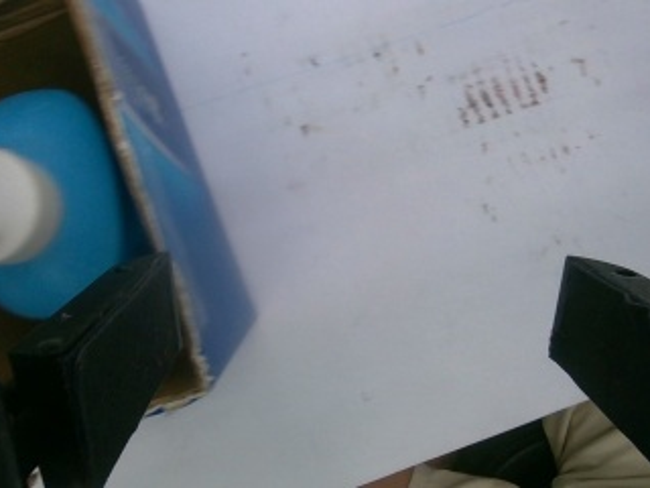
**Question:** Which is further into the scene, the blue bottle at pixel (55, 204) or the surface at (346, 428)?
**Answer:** surface at (346, 428)

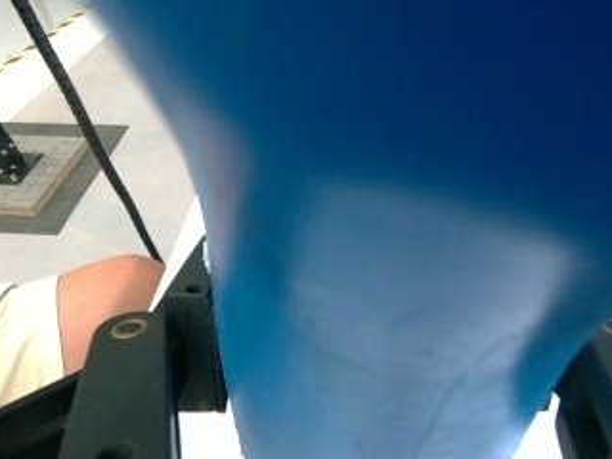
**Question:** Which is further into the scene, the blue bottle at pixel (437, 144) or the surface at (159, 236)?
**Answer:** surface at (159, 236)

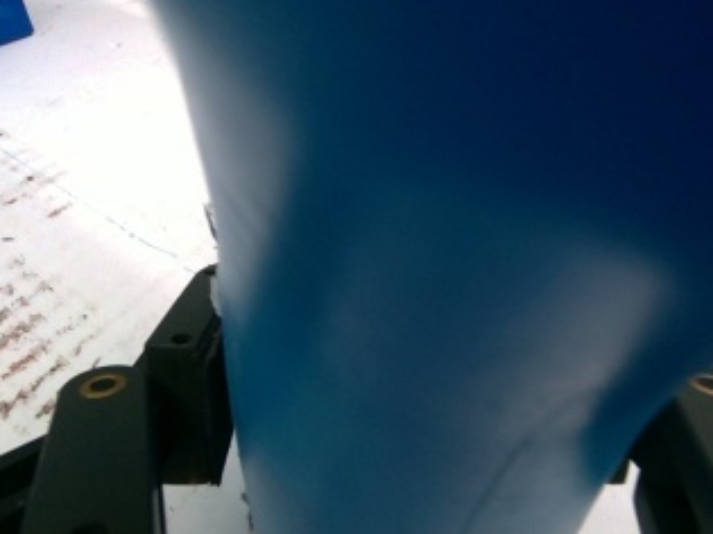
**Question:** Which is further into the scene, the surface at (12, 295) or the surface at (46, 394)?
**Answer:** surface at (12, 295)

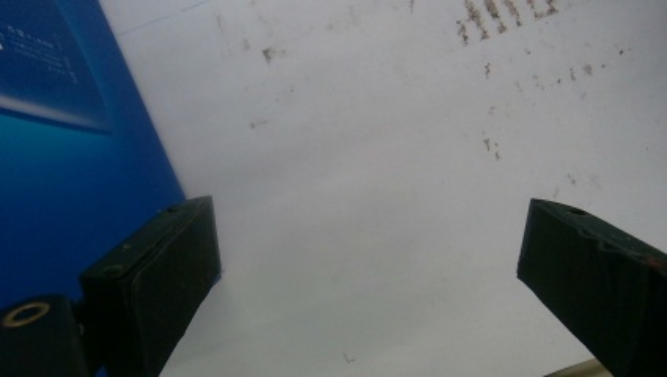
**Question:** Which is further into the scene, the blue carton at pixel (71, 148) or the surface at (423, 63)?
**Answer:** surface at (423, 63)

